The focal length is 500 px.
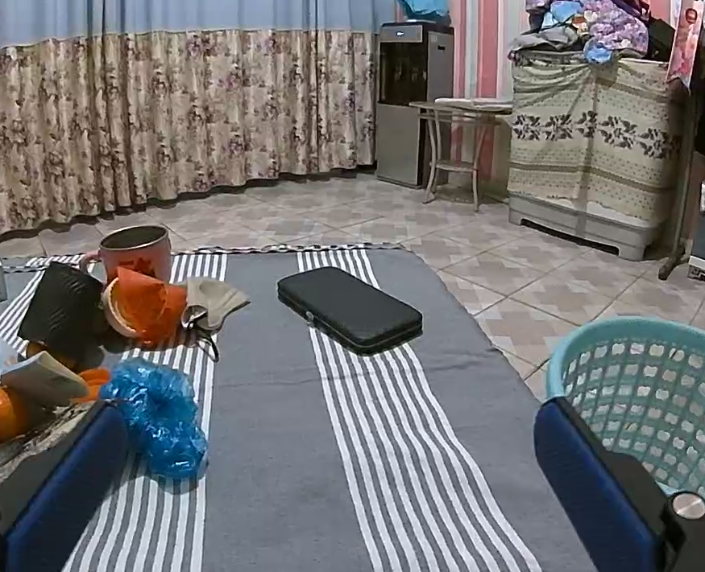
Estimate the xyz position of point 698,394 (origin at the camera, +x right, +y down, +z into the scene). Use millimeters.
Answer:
(353, 116, 409)

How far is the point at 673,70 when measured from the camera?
147.9 centimetres

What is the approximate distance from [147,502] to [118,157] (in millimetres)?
2375

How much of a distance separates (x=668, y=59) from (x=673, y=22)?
35.6 centimetres

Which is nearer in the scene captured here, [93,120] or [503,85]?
[93,120]

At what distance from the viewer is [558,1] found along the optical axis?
72.59 inches

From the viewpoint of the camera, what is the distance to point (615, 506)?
72 millimetres

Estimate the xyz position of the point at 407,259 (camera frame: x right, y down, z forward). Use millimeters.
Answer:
(69, -33, 623)

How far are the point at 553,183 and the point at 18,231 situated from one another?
261.9 cm

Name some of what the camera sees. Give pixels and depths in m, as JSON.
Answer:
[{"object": "black oblong case", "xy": [350, 306], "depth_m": 0.478}, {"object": "round turquoise plastic lattice basket", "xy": [680, 411], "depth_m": 0.425}]

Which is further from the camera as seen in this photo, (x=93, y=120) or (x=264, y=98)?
(x=264, y=98)

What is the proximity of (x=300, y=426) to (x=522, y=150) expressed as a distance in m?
2.148

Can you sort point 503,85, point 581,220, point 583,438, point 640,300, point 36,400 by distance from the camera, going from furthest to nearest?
point 503,85
point 581,220
point 640,300
point 36,400
point 583,438

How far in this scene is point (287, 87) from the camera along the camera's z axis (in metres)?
2.737

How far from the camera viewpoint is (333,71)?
2.847 meters

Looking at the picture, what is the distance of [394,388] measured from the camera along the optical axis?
38.6 centimetres

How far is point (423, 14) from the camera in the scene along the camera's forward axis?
263.4cm

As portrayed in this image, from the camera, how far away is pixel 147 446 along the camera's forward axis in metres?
0.282
